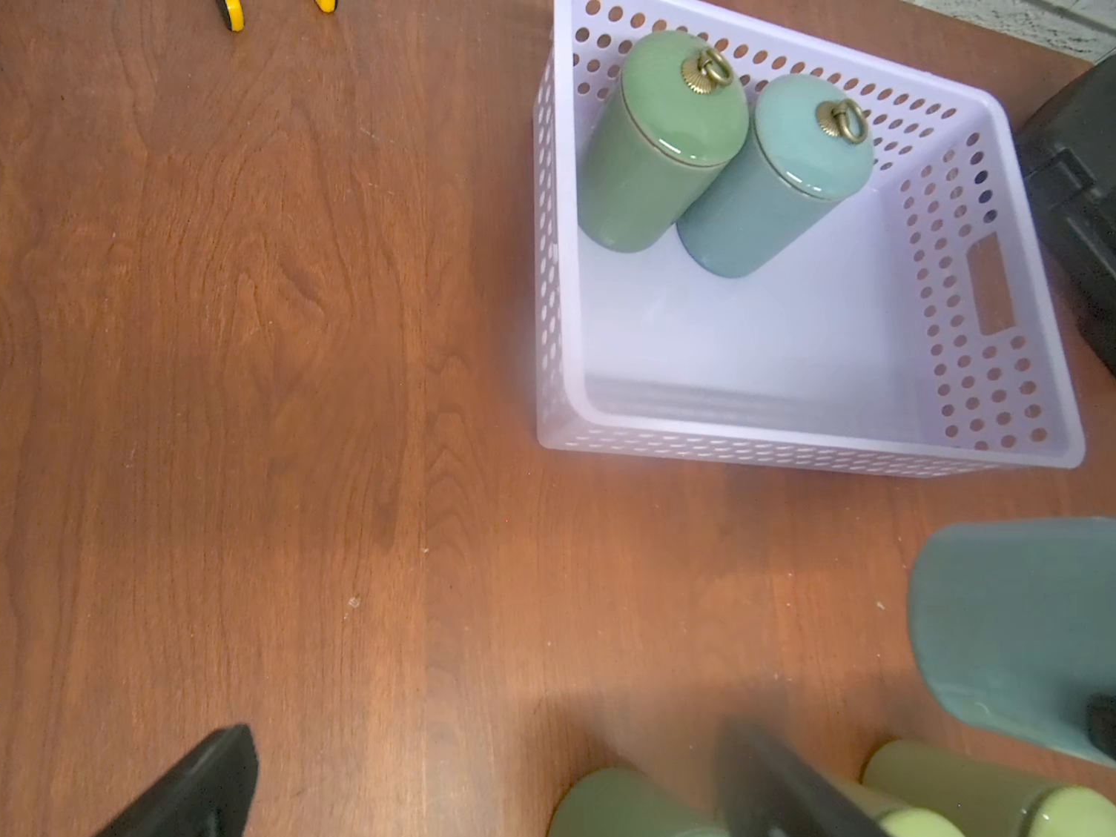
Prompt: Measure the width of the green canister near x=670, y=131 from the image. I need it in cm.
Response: That'd be about 7.4 cm.

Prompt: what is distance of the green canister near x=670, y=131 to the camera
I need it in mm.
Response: Somewhere near 268 mm.

